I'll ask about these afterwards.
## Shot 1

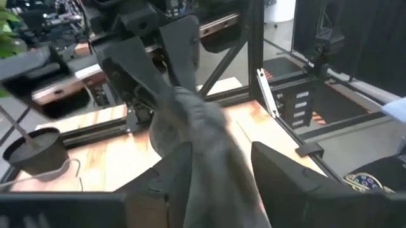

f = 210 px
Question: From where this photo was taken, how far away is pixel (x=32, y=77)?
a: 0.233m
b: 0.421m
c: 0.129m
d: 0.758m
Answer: c

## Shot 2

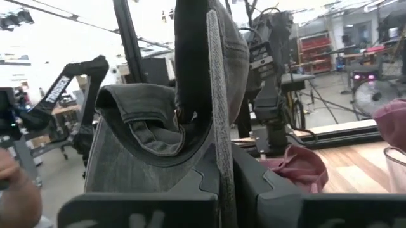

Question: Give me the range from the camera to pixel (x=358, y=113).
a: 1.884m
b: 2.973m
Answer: b

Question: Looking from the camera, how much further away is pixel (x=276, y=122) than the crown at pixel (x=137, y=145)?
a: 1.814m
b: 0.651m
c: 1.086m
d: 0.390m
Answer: d

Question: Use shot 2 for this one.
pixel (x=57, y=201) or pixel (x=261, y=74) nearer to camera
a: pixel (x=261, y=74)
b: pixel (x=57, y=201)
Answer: a

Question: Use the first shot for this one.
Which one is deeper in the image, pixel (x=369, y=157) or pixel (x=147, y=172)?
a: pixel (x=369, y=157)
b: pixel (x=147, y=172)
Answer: a

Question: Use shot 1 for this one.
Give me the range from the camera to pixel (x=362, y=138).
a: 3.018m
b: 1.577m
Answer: b

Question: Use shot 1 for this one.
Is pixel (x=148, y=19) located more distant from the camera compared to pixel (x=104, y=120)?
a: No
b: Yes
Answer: a

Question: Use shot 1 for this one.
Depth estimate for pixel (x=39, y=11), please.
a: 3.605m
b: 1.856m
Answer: a

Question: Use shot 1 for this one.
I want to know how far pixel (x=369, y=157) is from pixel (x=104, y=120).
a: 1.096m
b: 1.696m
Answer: b

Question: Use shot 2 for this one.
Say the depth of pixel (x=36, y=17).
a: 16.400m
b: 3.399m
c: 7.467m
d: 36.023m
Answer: b

